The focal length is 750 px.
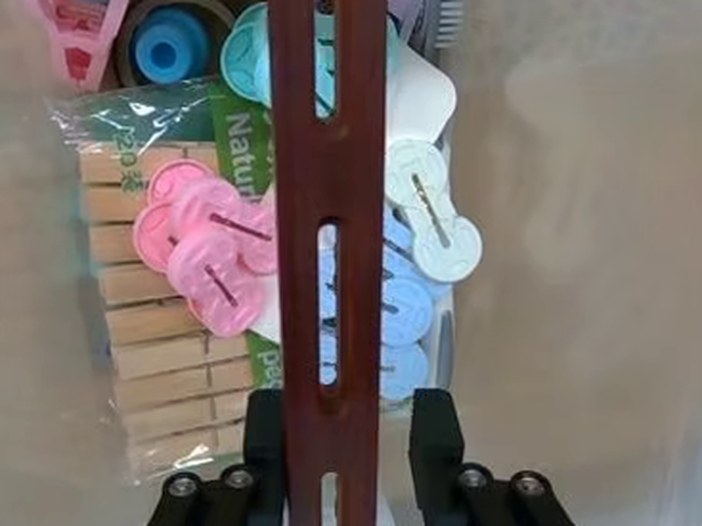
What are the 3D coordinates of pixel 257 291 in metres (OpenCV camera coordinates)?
(-0.035, 0.011, 0.275)

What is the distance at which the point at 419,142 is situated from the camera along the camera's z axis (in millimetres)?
275

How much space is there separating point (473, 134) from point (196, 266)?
0.424ft

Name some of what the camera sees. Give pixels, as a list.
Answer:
- slotted handle bar [337, 109]

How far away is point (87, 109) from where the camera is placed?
27.0 cm

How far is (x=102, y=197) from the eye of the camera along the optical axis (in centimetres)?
27.6

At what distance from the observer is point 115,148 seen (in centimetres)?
27.3

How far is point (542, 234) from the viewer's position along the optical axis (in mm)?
333

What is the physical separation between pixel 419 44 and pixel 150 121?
4.13 inches

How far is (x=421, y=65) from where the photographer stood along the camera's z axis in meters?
0.273

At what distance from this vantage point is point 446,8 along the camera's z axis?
11.48 inches

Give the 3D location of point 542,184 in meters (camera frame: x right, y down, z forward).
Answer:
(0.080, -0.032, 0.326)

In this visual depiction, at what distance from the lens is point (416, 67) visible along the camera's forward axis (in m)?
0.272
